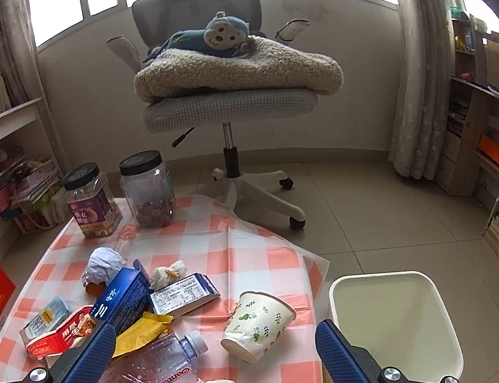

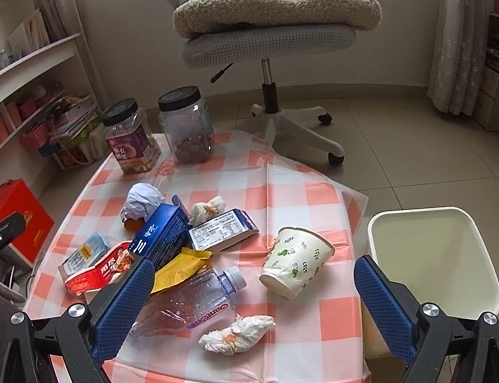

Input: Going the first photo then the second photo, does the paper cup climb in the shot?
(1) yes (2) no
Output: (1)
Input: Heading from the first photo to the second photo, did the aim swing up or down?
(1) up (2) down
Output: (2)
